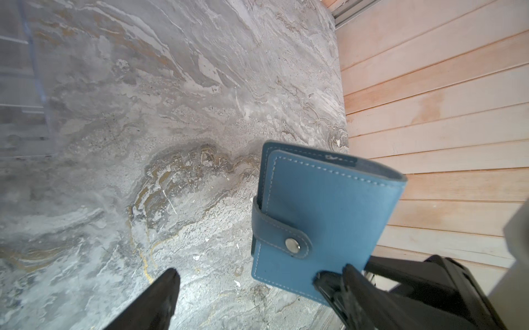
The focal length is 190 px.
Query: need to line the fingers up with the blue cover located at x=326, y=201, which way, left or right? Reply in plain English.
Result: To reach the blue cover, the hand has to go right.
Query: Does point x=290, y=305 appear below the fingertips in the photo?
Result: Yes.
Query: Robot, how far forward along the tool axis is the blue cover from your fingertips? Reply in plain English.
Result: The remaining forward travel before the fingers are even with the blue cover is 22mm.
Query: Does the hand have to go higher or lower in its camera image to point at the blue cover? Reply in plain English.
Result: For the jaws to point directly at the blue cover, the camera frame direction is up.
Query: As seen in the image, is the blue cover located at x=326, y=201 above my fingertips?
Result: Yes.
